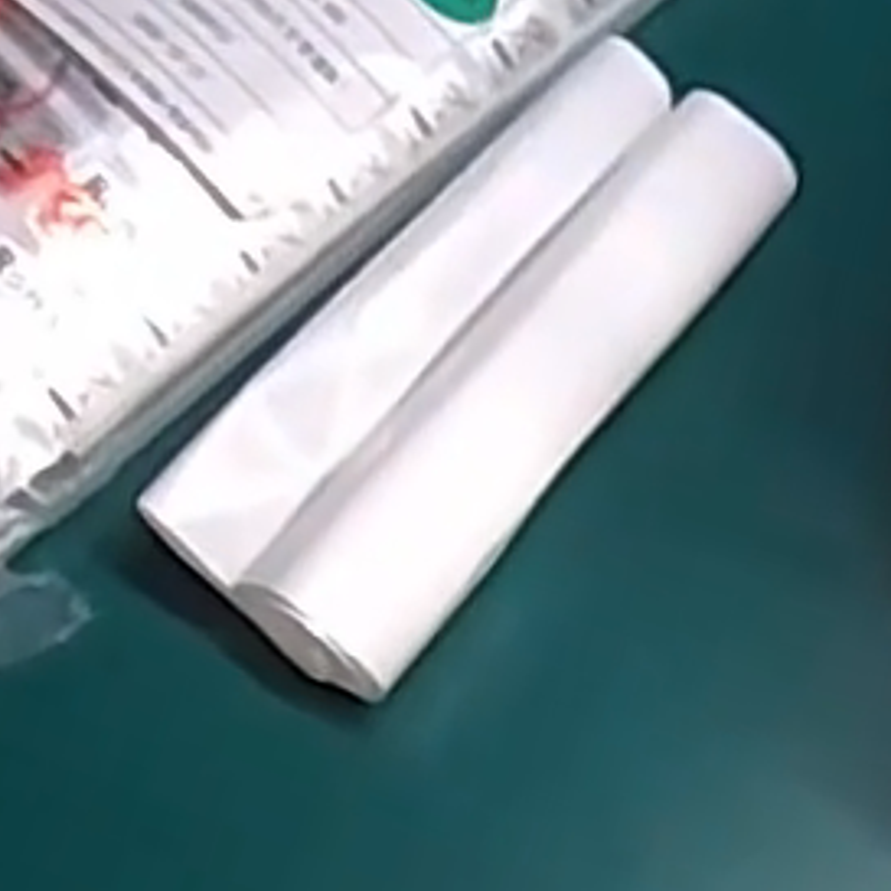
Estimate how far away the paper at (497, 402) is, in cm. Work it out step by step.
Edge pixels: (729, 99), (243, 618)
Actual span ≈ 10.8 cm
Apparent span = √((729 - 243)² + (618 - 99)²) = 711 px
Focal length ≈ 1940 px
Distance from the camera = focal length × actual span / apparent span = 1940 × 10.8 / 711 = 29.5 cm
